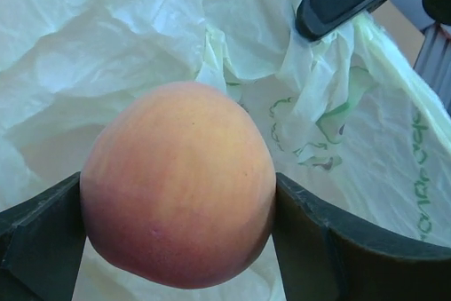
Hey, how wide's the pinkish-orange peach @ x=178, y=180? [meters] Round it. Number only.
0.07

